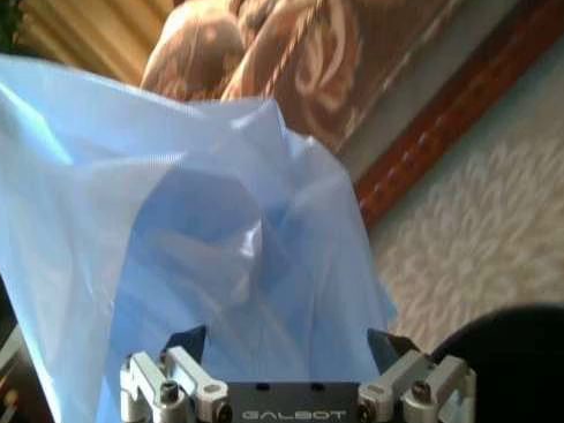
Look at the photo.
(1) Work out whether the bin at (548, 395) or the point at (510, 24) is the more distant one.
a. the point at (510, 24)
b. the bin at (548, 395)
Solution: a.
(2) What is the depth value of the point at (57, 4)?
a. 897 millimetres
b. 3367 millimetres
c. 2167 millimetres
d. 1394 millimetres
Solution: c.
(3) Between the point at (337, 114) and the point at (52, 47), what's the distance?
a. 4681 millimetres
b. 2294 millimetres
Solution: b.
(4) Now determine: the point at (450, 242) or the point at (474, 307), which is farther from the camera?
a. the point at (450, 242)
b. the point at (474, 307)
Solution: a.
